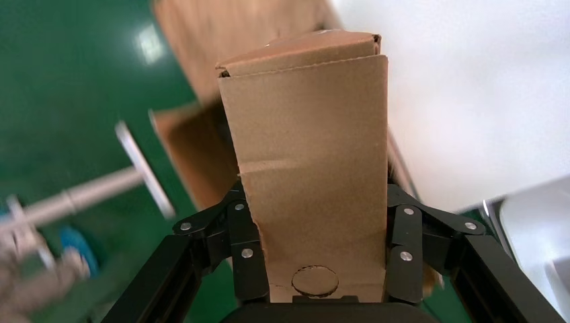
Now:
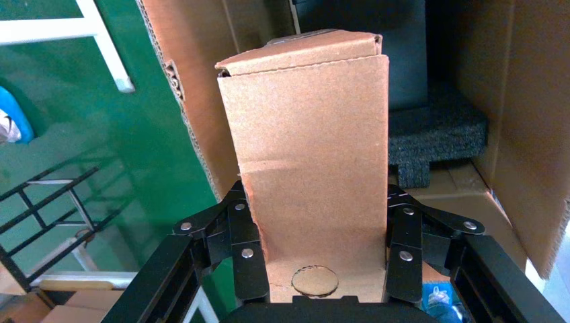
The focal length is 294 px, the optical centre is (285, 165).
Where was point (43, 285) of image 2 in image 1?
out of view
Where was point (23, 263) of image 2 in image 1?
out of view
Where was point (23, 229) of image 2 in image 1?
out of view
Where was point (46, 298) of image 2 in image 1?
out of view
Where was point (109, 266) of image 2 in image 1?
out of view
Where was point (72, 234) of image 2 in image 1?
out of view
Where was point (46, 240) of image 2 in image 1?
out of view
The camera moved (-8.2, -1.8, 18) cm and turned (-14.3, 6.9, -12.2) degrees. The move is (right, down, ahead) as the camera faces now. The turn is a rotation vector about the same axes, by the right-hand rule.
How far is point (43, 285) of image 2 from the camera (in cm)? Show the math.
Same point in image 1: out of view, so can't triangulate
Depth ≈ 128.8 cm
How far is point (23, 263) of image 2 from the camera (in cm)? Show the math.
Same point in image 1: out of view, so can't triangulate
Depth ≈ 158.4 cm
